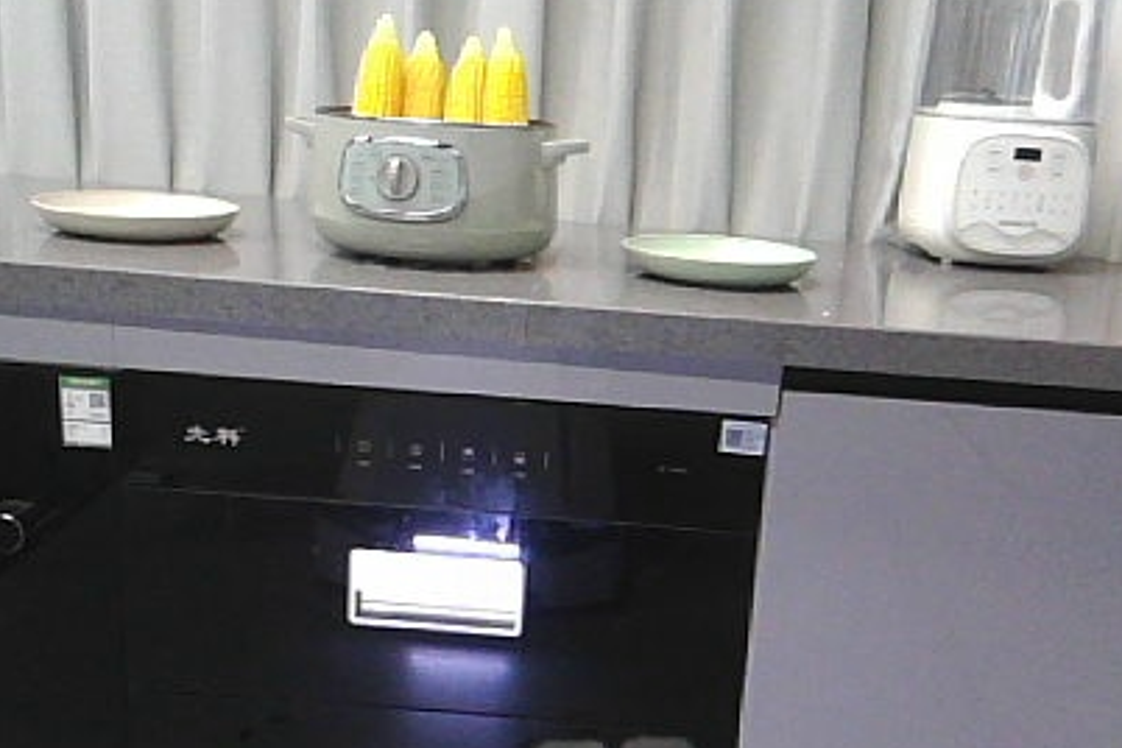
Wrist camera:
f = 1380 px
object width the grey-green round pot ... 13 cm
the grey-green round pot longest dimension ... 23 cm
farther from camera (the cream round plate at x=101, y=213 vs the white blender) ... The white blender
